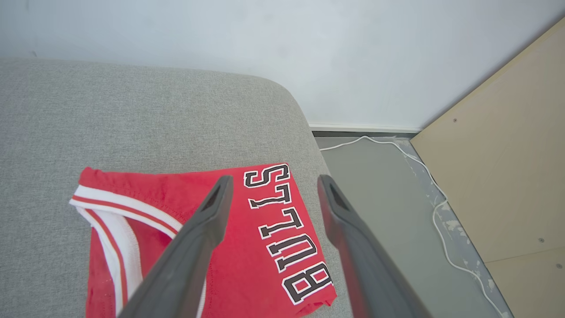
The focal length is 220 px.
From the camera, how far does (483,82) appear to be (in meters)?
0.762

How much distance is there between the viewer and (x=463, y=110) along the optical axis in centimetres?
81.1

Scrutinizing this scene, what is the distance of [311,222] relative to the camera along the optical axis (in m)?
0.254

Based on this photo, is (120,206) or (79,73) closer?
(120,206)

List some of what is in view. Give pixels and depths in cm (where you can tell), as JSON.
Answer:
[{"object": "white cable", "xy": [433, 181]}, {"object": "light wooden panel", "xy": [499, 145], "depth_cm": 72.6}, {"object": "grey floor", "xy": [388, 212], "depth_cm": 78.6}]

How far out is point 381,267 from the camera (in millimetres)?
63

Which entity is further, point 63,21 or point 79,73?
point 63,21

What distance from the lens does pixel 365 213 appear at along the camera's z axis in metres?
0.752

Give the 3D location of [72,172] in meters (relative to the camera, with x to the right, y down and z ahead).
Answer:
(-0.202, 0.013, 0.202)

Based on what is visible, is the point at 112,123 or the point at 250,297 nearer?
the point at 250,297

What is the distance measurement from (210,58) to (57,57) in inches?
10.96

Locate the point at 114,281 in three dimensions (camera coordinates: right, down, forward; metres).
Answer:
(-0.126, 0.093, 0.158)

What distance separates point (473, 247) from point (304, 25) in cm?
100.6

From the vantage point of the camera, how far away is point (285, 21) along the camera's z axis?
0.441m

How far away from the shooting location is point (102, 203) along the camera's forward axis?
0.562 ft

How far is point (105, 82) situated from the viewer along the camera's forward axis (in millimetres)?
279

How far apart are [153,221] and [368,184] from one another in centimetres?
78.4

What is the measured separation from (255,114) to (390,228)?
67.0 cm
